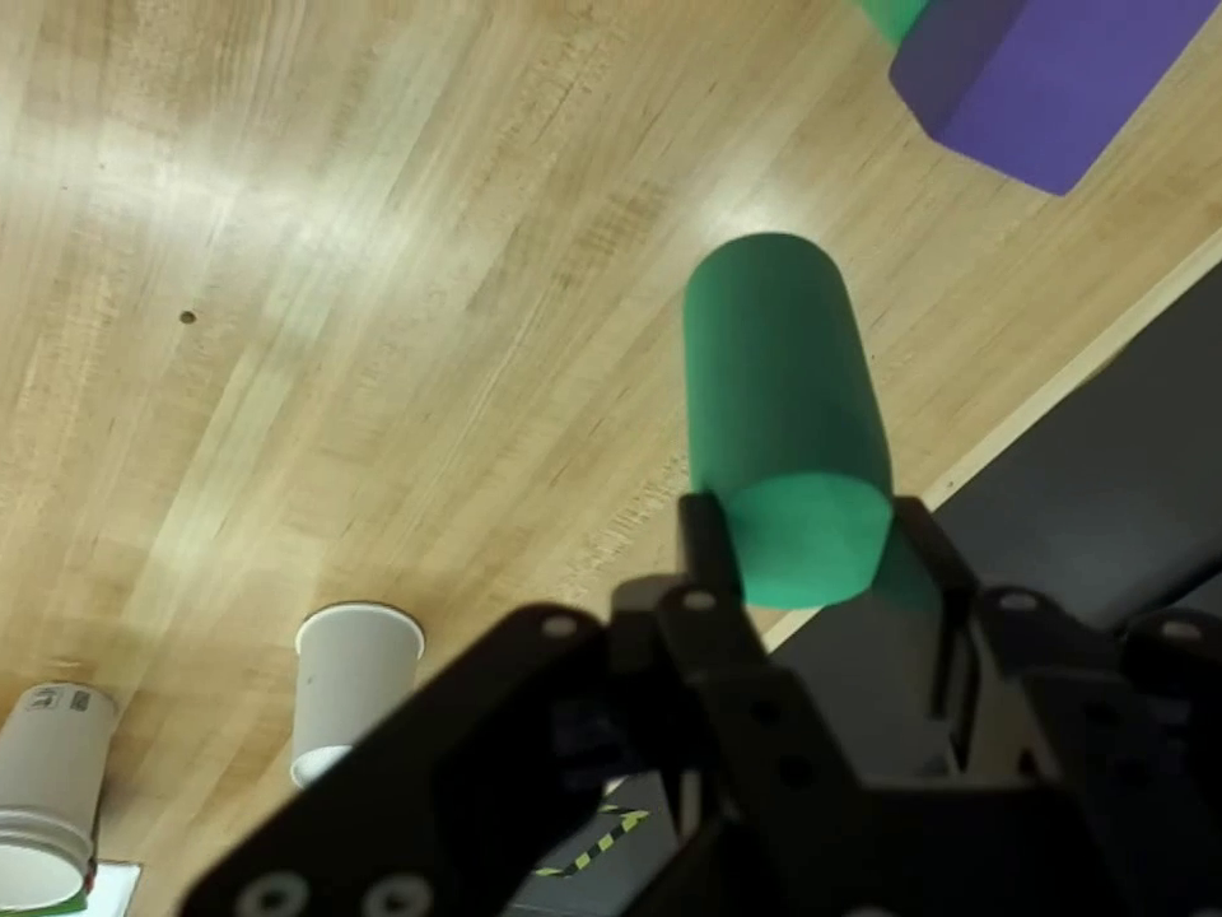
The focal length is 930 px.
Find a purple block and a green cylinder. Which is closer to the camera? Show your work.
Purple block: at (1025, 74), depth ≈ 19.0 cm
Green cylinder: at (787, 434), depth ≈ 16.6 cm
Comparison: 16.6 < 19.0
Closer: green cylinder
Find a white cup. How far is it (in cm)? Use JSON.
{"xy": [12, 848], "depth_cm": 50.8}
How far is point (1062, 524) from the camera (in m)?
2.07
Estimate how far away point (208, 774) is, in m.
0.68
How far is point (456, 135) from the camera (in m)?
0.38
